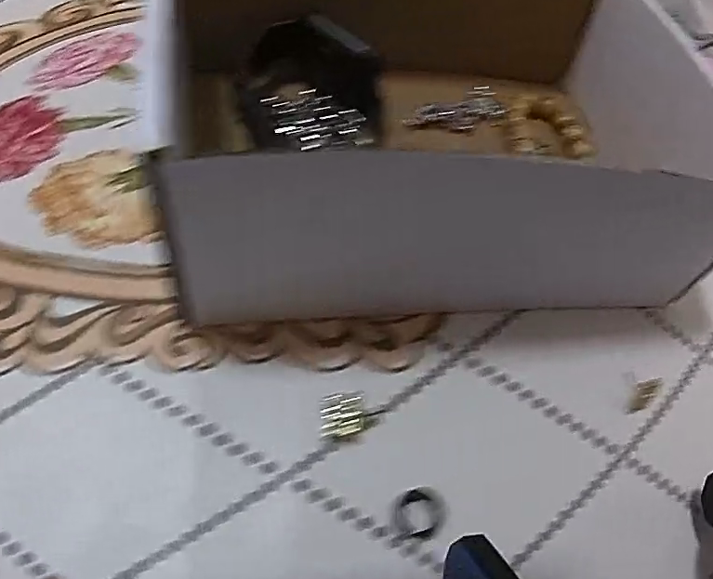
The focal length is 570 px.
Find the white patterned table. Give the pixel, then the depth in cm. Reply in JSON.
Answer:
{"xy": [118, 488], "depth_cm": 13.1}

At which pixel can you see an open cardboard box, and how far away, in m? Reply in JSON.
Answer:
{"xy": [443, 246], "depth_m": 0.140}

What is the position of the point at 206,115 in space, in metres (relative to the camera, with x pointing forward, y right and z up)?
(0.198, -0.052, 0.065)

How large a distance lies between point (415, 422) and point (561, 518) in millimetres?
53

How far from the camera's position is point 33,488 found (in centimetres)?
12.6

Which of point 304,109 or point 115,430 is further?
point 304,109

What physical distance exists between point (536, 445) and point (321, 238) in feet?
0.29

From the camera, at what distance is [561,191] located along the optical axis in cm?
12.6

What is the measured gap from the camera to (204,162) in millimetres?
102

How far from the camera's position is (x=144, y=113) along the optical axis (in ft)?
0.34

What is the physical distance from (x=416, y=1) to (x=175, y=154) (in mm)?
145

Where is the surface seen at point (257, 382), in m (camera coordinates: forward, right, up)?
(0.153, -0.027, -0.025)

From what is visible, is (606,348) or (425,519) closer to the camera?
(425,519)

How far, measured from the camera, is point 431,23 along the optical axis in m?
0.21

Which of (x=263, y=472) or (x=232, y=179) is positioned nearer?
(x=232, y=179)

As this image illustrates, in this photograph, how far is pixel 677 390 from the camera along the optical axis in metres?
0.18

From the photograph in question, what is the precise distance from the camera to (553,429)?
0.16 metres

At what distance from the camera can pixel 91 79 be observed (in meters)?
0.21

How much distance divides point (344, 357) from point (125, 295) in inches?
2.65

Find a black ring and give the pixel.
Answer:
[420, 513]
